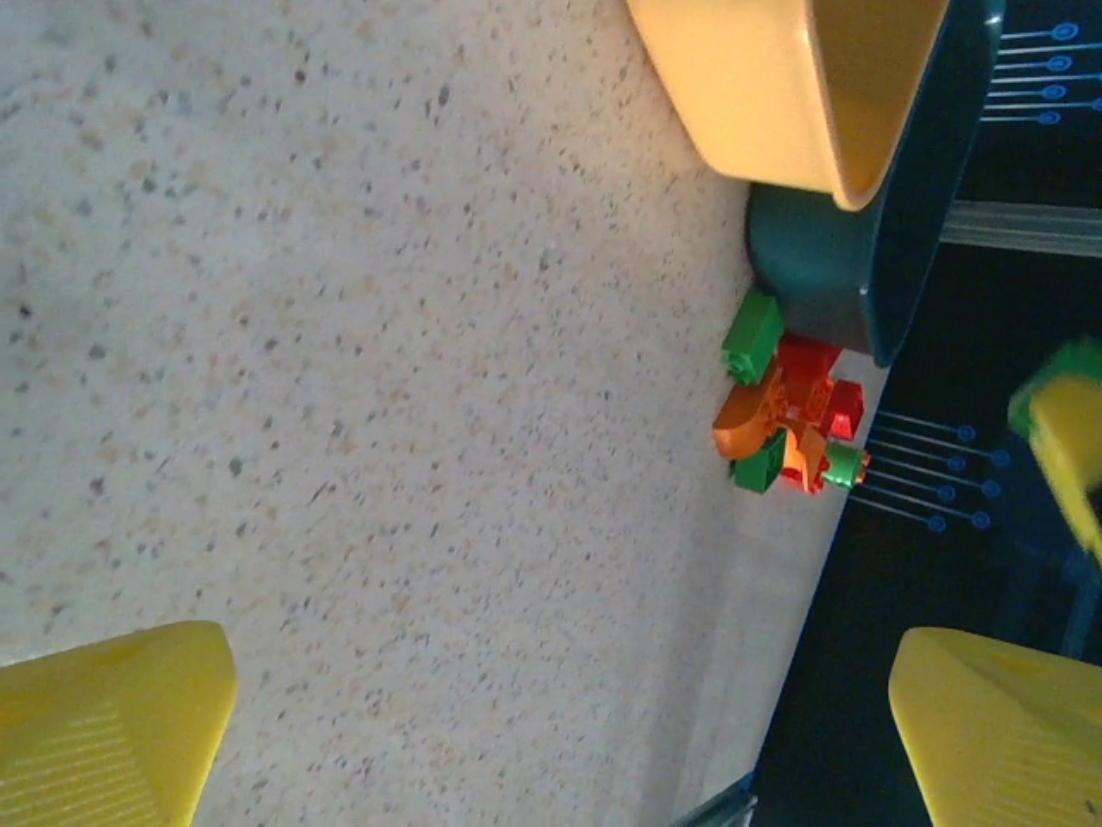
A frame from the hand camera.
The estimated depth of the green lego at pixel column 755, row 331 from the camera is 35.4 cm.
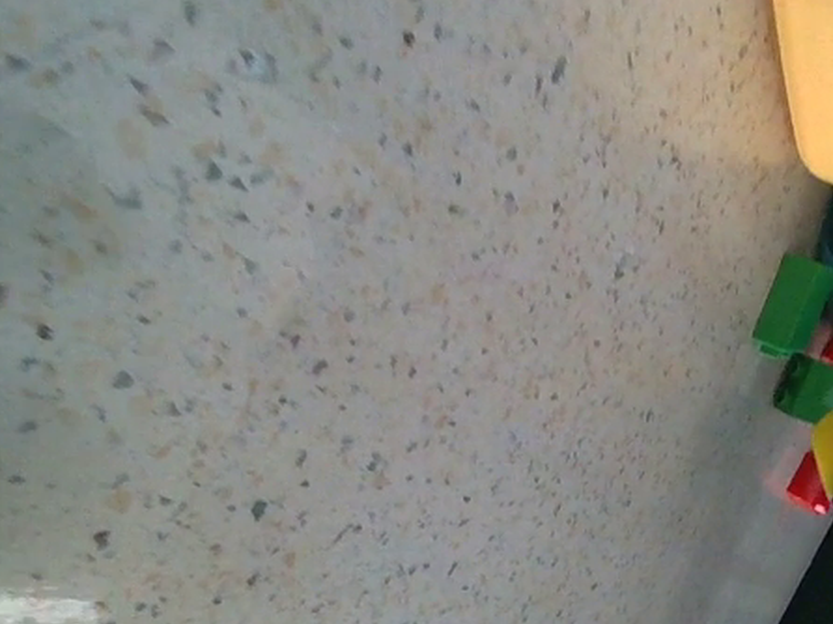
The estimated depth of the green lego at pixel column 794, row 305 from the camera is 30.3 cm.
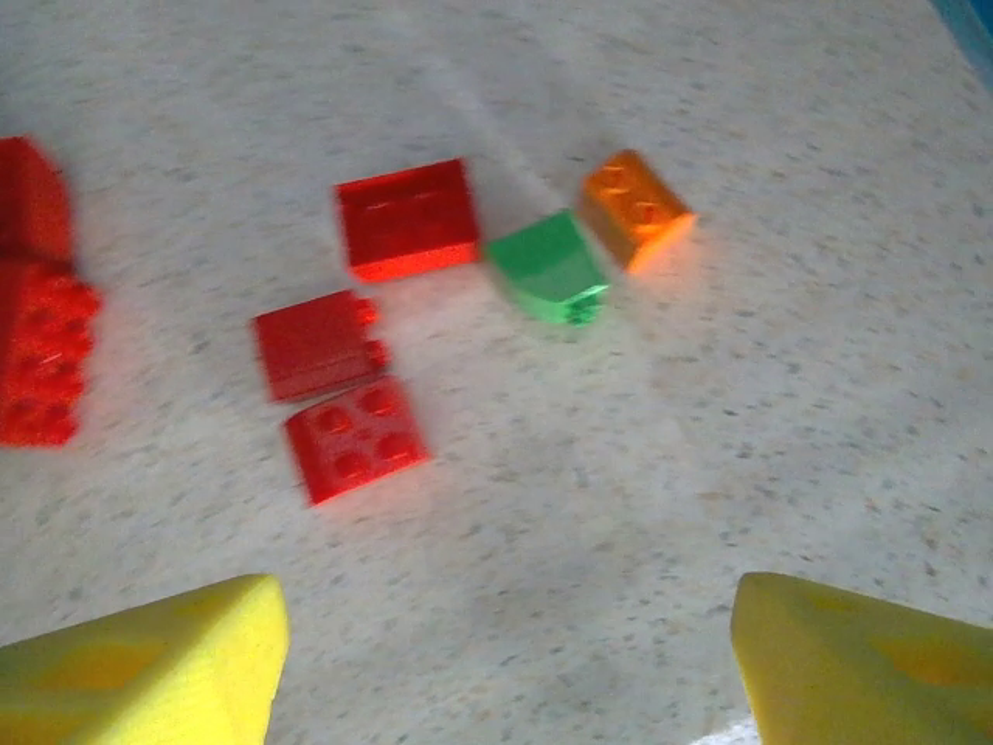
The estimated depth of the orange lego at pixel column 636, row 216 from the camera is 19.7 cm.
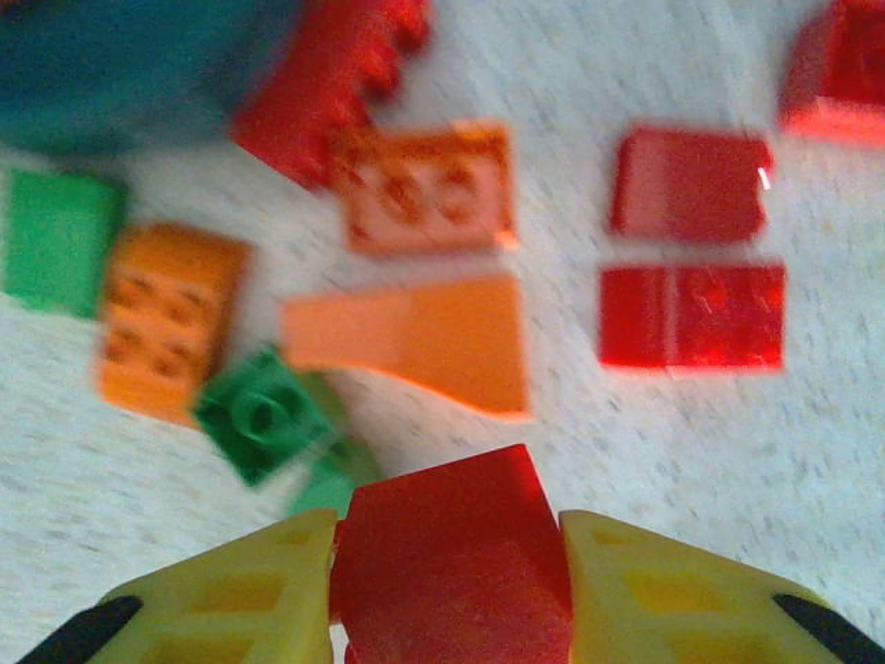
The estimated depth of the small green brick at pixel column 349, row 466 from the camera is 16.4 cm.
